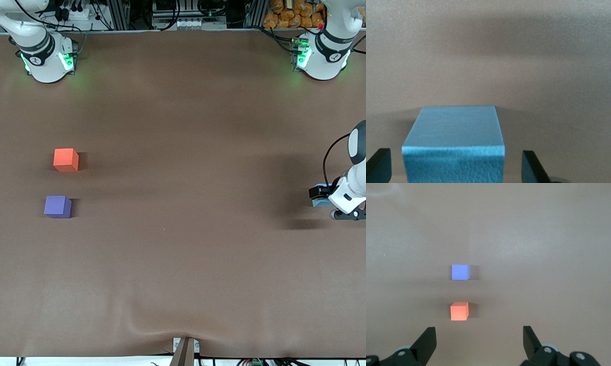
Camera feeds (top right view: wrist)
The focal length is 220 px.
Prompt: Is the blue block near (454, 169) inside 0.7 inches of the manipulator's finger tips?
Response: No.

